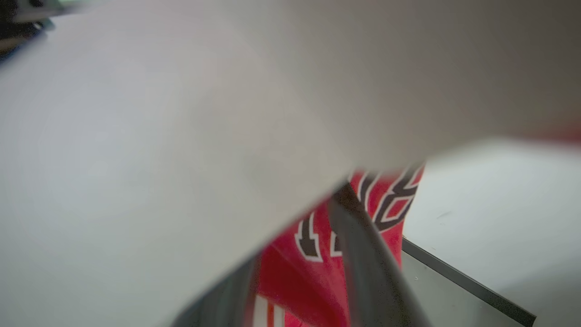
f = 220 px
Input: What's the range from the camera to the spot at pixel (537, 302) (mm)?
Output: 427 millimeters
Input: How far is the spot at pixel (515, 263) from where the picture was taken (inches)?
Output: 17.3 inches
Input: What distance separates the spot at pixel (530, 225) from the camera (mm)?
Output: 401 millimeters
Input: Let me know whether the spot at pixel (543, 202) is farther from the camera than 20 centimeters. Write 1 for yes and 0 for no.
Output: 1
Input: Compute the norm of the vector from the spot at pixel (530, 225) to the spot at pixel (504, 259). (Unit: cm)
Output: 10.3 centimeters
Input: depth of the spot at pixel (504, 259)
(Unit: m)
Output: 0.455 meters
